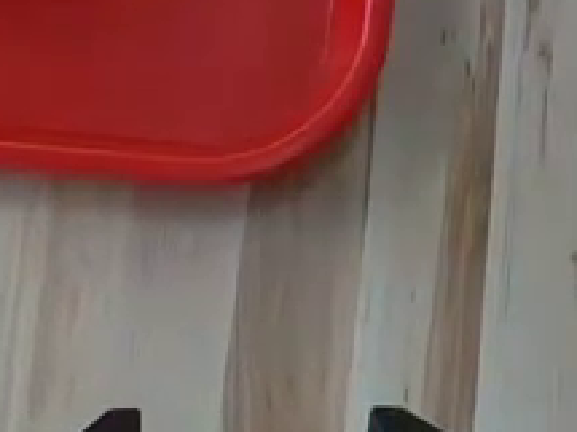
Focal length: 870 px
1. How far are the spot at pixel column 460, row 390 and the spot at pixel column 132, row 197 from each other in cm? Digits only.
13.9
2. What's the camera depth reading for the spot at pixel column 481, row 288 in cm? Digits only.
32.1
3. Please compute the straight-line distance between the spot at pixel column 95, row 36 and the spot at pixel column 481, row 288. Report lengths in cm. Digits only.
17.7
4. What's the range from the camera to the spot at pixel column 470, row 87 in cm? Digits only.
34.4
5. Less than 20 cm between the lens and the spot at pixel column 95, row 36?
No.
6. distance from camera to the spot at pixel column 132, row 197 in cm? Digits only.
32.7
